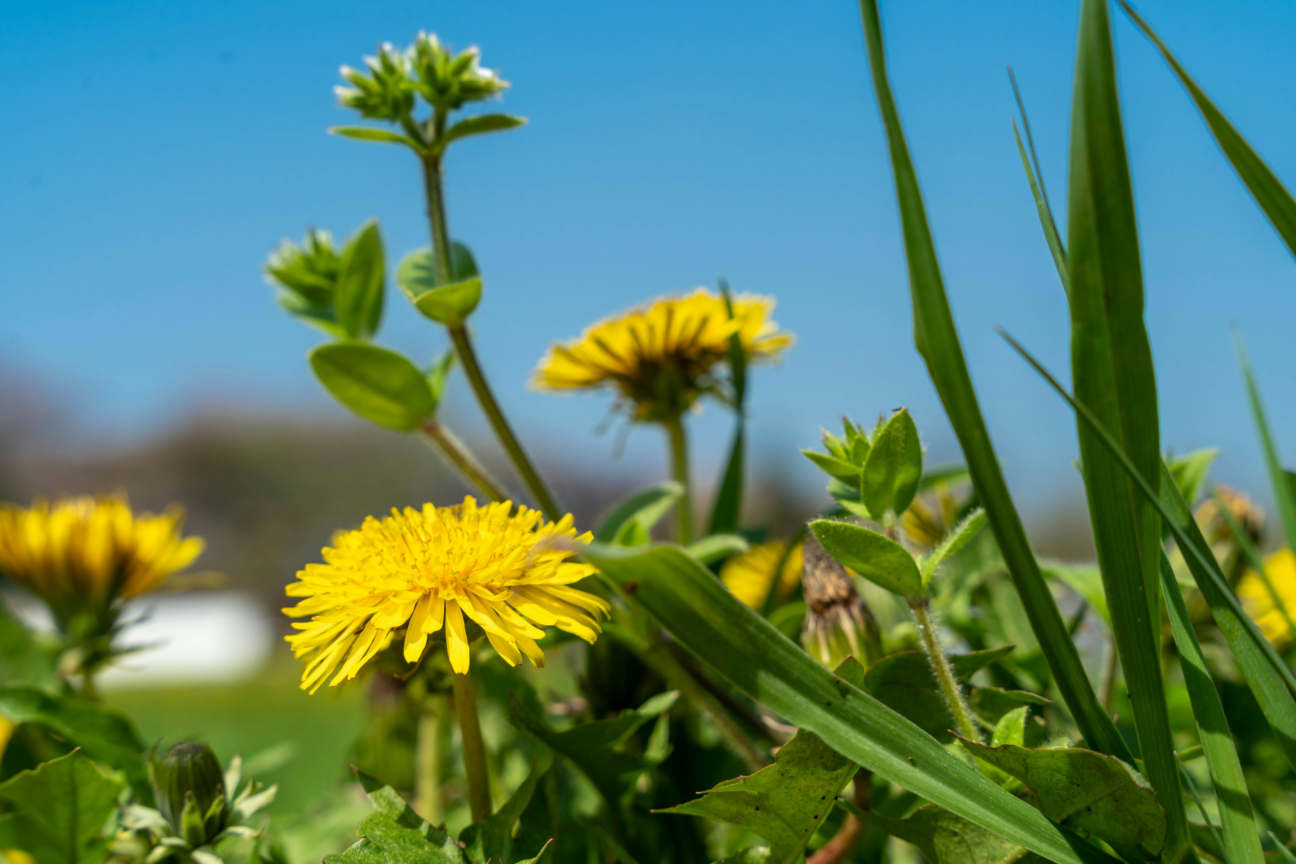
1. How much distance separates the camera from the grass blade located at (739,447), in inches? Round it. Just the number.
8
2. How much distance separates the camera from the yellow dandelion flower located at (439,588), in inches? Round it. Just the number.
5
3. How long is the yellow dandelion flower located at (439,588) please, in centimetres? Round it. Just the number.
3
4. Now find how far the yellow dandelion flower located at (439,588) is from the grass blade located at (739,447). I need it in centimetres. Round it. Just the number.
9
